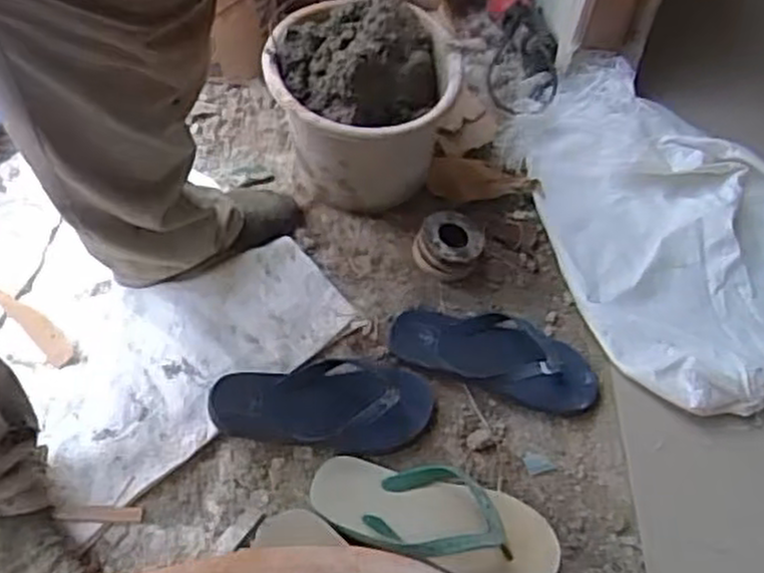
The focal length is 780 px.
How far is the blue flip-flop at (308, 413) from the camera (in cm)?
89.5
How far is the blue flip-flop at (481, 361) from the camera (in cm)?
96.6
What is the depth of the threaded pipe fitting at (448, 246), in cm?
103.9
